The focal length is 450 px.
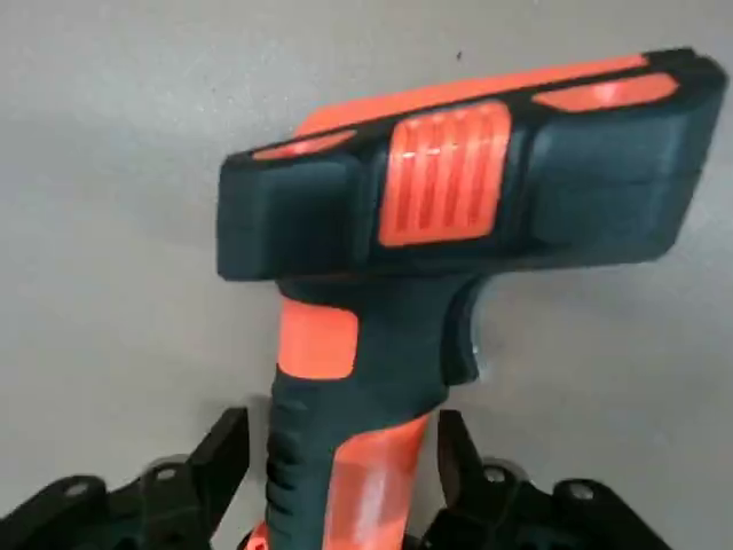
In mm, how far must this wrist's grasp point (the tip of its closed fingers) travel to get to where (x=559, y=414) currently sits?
76

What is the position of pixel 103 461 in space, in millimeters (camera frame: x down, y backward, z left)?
(69, -169, 102)

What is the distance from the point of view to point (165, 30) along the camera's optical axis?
0.137 metres

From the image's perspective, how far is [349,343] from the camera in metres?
0.105

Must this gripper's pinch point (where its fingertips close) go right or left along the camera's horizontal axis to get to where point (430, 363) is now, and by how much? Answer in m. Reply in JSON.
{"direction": "right", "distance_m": 0.023}

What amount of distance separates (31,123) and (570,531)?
0.191 m

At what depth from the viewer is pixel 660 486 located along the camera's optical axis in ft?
0.530

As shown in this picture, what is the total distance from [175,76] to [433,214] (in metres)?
0.106

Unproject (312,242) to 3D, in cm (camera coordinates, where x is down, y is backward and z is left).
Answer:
(-0.8, -8.9, 1.1)

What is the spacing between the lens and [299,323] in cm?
10.7

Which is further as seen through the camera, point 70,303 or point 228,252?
point 70,303

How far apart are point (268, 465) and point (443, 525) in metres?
0.064

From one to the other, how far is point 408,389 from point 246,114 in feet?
0.324

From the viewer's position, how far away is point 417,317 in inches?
4.04

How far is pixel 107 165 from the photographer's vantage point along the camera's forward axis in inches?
5.75

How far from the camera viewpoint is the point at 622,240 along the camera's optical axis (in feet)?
0.256

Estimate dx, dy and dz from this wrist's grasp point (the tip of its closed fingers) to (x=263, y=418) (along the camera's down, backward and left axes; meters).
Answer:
(0.000, -0.006, 0.030)

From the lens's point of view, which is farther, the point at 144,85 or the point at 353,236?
the point at 144,85

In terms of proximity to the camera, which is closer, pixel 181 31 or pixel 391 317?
pixel 391 317

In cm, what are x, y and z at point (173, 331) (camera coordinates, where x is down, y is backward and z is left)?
(1.8, -15.7, 6.9)

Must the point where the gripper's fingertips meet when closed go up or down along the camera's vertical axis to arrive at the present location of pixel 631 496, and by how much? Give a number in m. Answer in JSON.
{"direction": "down", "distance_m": 0.029}

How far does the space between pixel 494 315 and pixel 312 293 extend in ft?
0.247

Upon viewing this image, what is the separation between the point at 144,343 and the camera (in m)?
0.159

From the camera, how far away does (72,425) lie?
16.7 cm

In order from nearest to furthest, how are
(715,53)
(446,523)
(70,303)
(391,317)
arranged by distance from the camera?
(446,523)
(391,317)
(715,53)
(70,303)

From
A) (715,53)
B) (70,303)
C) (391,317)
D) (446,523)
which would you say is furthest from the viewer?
(70,303)

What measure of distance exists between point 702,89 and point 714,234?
9.1 centimetres
